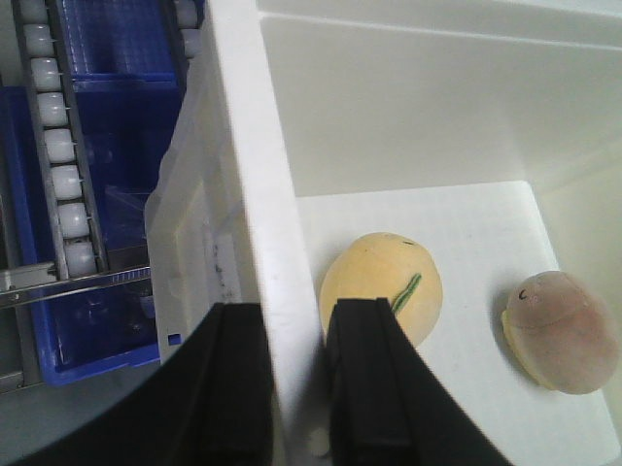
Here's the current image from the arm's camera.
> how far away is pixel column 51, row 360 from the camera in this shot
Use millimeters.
~761 mm
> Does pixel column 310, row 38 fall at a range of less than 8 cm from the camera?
No
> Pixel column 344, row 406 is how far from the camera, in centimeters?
~7.7 cm
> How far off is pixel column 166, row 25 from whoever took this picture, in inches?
~19.0 in
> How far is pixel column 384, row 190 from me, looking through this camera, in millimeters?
~403 mm
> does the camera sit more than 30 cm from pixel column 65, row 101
Yes
